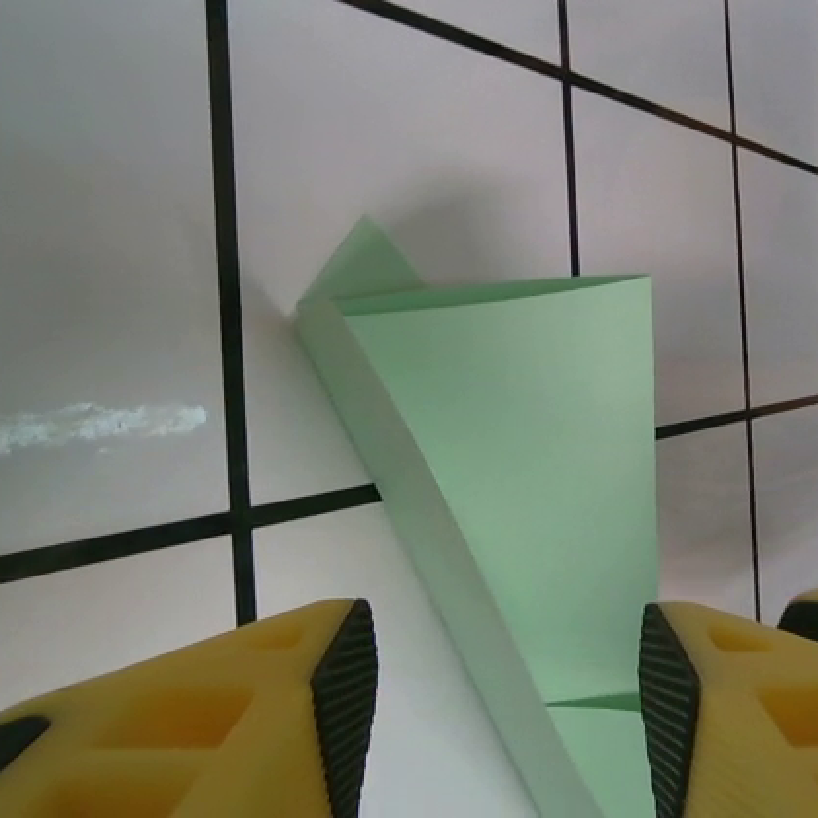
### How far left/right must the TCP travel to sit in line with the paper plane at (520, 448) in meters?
0.003m to the right

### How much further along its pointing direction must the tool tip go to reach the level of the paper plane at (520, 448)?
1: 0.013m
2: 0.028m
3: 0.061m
3

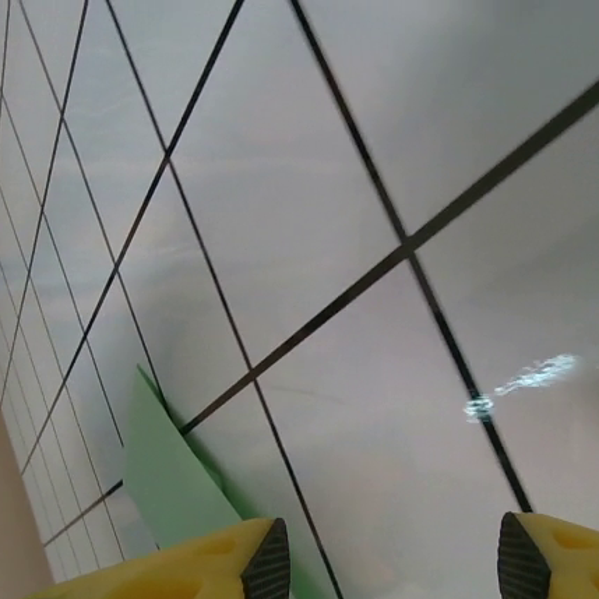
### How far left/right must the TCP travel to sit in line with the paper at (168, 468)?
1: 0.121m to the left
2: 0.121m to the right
1

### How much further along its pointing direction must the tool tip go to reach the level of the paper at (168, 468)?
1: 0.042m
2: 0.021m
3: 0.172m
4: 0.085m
3

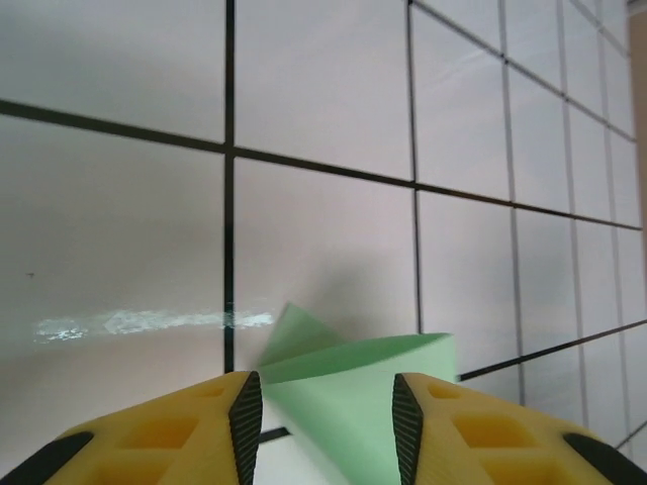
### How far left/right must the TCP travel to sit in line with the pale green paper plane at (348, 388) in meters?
0.008m to the right

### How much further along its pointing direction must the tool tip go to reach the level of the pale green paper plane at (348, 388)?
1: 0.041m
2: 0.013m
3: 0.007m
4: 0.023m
1

